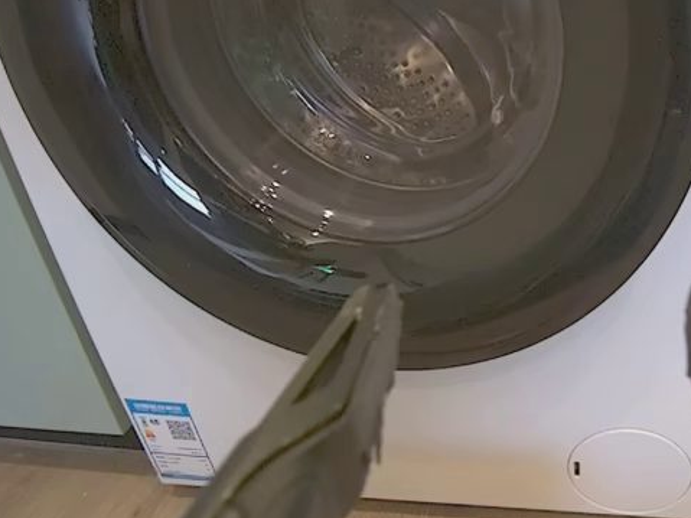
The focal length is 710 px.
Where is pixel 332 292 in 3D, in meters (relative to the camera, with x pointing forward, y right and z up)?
(0.586, -0.009, -0.025)

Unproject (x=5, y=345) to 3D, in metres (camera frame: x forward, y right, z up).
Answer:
(0.812, -0.326, -0.082)

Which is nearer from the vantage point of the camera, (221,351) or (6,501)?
(221,351)

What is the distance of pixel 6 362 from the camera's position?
32.61 inches

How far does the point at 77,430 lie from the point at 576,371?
549 mm

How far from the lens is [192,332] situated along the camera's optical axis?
69.5cm

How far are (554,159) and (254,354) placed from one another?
34.1 cm

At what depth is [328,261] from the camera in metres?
0.59

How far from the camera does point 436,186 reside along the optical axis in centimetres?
54.3

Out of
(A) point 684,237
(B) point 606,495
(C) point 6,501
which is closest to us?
(A) point 684,237

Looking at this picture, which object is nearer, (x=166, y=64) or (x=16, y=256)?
(x=166, y=64)

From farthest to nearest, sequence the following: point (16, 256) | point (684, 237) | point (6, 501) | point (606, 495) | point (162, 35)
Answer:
point (6, 501)
point (16, 256)
point (606, 495)
point (162, 35)
point (684, 237)

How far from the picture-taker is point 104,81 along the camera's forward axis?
0.56m

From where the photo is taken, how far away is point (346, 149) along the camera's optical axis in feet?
1.85

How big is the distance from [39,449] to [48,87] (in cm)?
57.2

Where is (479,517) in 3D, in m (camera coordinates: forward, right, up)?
(0.730, 0.134, -0.259)

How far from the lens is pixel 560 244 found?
1.596ft

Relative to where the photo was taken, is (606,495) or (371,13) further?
(606,495)

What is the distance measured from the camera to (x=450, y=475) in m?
0.70

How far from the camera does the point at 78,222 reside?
666mm

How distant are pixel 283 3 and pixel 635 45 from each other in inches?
9.94

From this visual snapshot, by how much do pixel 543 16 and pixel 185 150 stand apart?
0.30 m

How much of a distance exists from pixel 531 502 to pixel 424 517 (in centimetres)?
11.6
